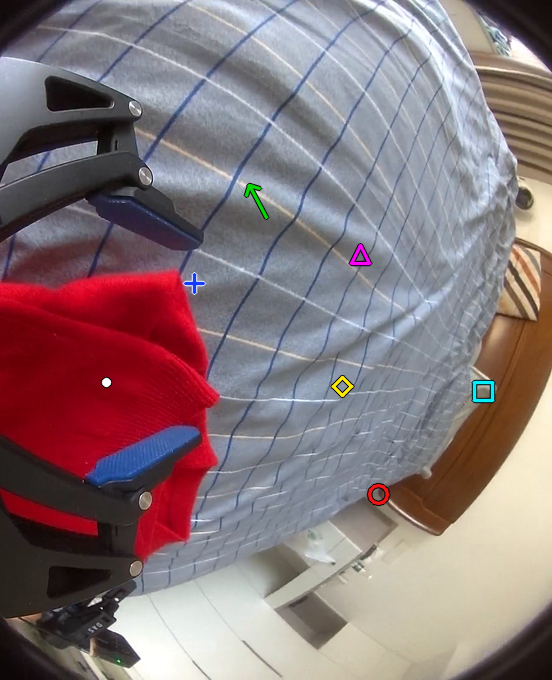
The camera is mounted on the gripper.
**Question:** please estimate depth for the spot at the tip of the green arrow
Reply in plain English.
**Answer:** I'd say 0.142 meters.

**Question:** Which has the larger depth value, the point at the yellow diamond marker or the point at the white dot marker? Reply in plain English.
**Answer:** The point at the yellow diamond marker is the more distant one.

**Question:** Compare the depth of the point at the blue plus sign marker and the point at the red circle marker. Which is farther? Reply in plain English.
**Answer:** Farther: the point at the red circle marker

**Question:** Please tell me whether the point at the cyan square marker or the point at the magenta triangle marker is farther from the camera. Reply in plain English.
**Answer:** The point at the cyan square marker is further away.

